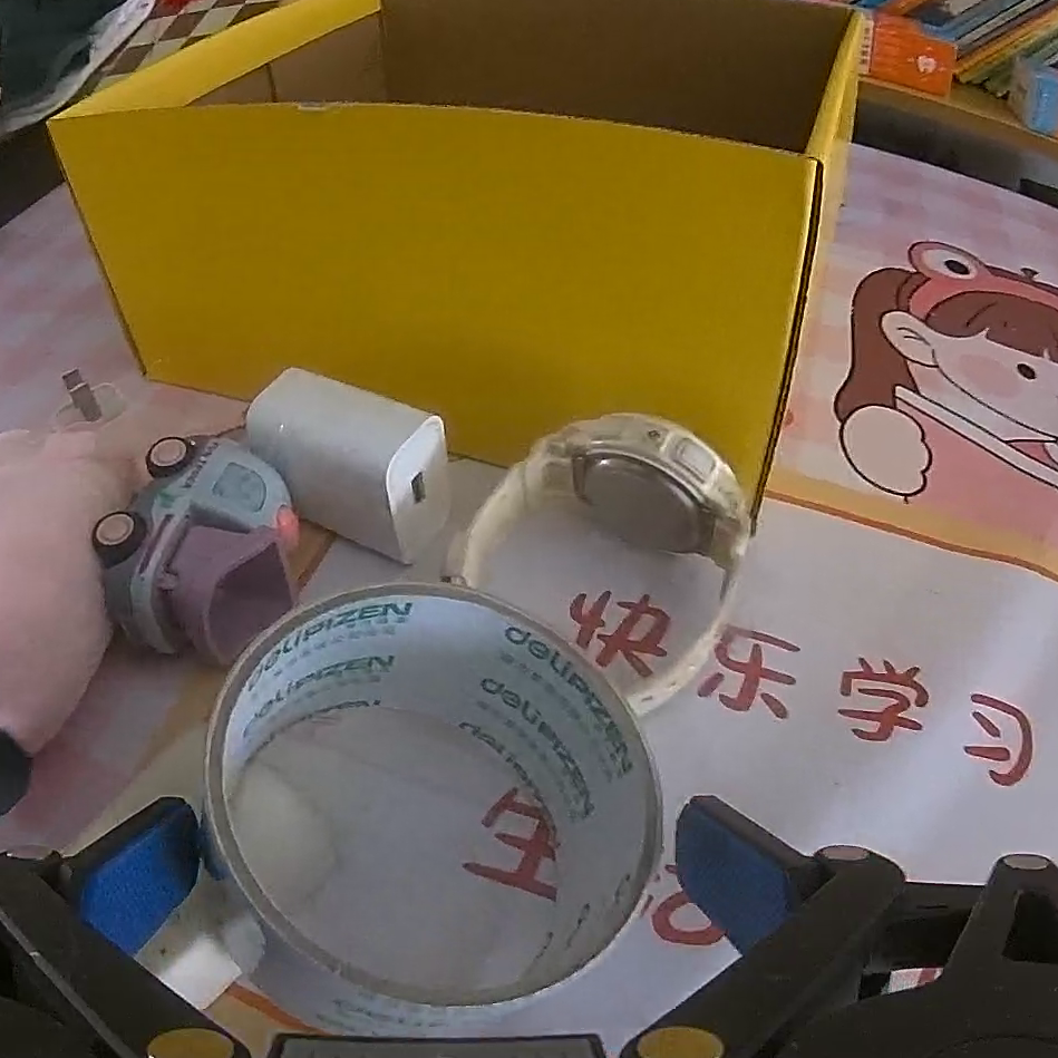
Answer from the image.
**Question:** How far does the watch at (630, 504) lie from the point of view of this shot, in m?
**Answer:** 0.218 metres, roughly.

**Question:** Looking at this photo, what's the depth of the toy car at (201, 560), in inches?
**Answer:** Maybe 8.2 inches.

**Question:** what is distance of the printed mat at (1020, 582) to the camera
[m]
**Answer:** Roughly 0.213 metres from the viewpoint.

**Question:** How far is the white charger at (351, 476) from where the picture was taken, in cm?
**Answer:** Close to 21.9 centimetres.

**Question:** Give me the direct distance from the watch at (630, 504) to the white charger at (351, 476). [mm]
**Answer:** Looks like 75 millimetres.

